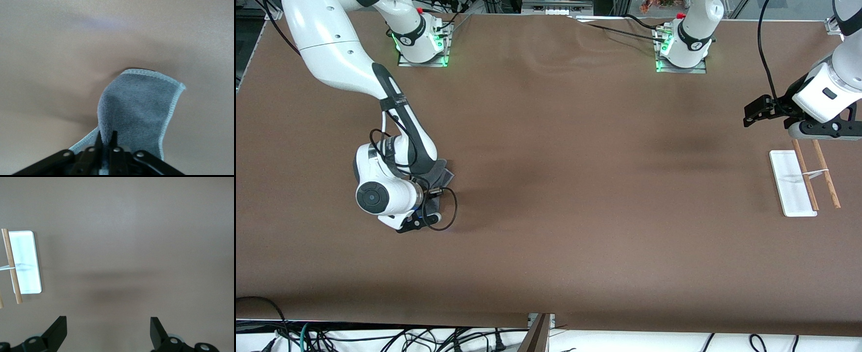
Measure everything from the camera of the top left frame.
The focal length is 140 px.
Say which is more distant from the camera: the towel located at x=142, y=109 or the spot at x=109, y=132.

the towel located at x=142, y=109

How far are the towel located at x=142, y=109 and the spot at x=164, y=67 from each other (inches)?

approx. 2.2 in

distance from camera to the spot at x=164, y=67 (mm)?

approx. 160 mm

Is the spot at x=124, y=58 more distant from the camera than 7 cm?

yes

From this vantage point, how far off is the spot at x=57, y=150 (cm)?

approx. 22.0 cm

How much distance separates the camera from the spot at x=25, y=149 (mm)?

approx. 222 mm

